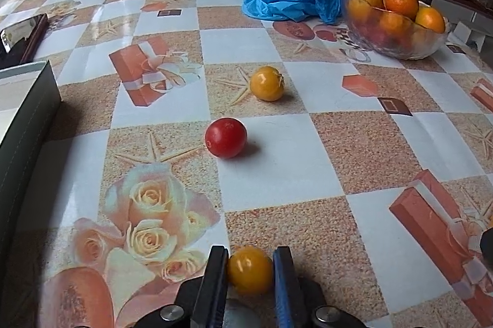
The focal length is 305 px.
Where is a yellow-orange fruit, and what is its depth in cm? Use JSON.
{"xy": [251, 270], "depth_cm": 11.0}
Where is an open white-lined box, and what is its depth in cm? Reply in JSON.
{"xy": [16, 147], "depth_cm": 13.3}
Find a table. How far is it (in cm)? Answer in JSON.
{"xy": [421, 117], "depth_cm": 21.0}
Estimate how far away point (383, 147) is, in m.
0.183
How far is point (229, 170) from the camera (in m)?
0.163
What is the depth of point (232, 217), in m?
0.146
